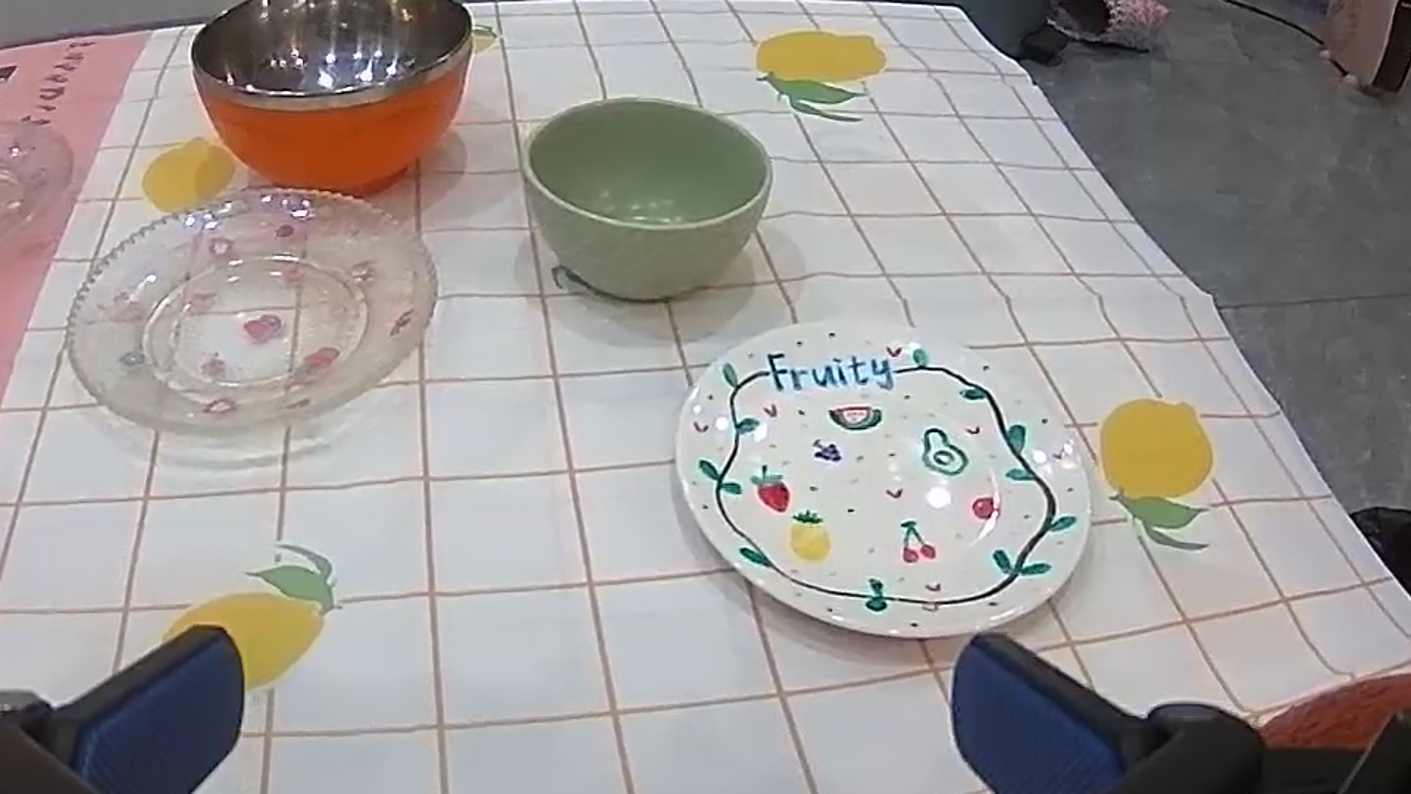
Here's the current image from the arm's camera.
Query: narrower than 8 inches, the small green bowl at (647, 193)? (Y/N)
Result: Y
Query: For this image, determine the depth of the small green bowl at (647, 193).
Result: 18.9 inches
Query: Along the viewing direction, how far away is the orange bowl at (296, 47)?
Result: 20.3 inches
